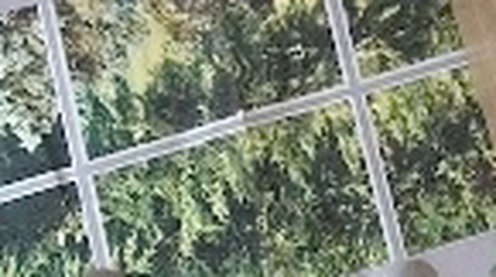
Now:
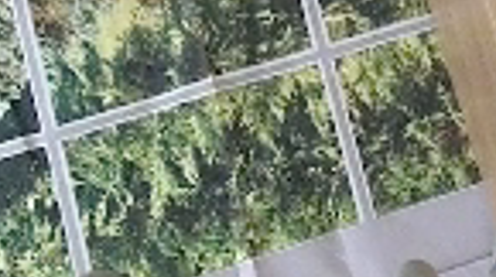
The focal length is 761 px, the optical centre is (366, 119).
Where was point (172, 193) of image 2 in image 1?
[202, 229]
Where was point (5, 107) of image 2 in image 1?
[36, 141]
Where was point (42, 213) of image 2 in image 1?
[72, 248]
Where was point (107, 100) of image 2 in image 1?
[138, 135]
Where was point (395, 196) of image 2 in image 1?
[426, 236]
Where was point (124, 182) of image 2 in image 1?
[154, 218]
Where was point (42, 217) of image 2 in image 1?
[72, 251]
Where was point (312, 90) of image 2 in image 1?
[344, 127]
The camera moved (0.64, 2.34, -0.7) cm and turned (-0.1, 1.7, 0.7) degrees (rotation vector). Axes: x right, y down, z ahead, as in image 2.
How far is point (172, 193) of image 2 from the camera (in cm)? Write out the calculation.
Same point in image 1: (202, 229)
Lens distortion: small, but non-square pixels can throw off triangulation
Estimated depth ~ 53.2 cm
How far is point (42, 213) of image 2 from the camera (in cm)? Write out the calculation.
Same point in image 1: (72, 248)
Lens distortion: small, but non-square pixels can throw off triangulation
Estimated depth ~ 52.4 cm
